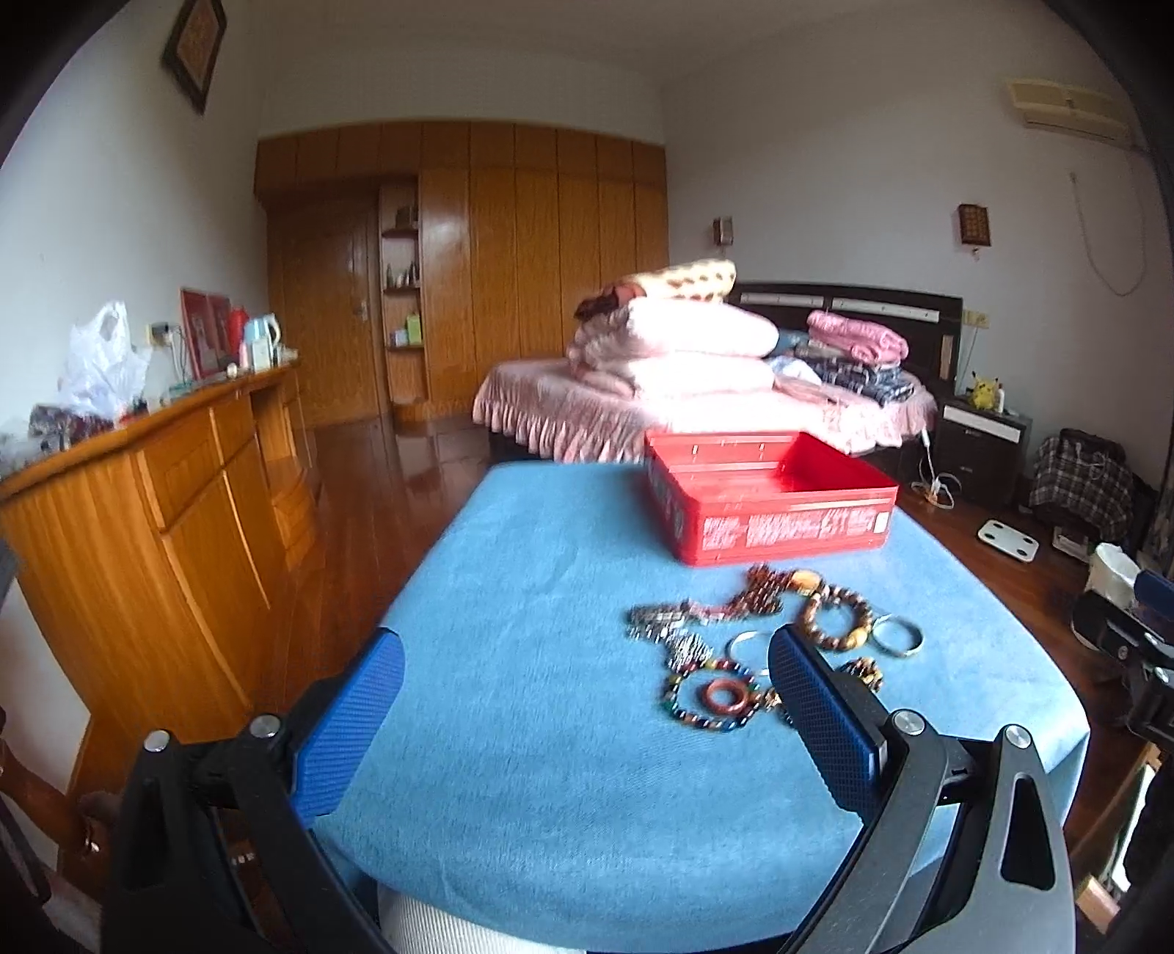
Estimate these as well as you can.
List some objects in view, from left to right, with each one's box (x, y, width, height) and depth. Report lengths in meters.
- wooden cabinet: [255, 120, 413, 300]; 3.114 m
- bed: [473, 282, 489, 198]; 1.953 m
- folded pink quilt: [566, 298, 213, 70]; 1.262 m
- folded pink quilt: [572, 352, 203, 46]; 1.365 m
- red box: [645, 432, 253, 134]; 0.603 m
- colorful beaded bracelet: [661, 658, 120, 74]; 0.251 m
- reddish brown ring: [699, 677, 52, 40]; 0.263 m
- folded pink quilt: [808, 310, 100, 55]; 1.569 m

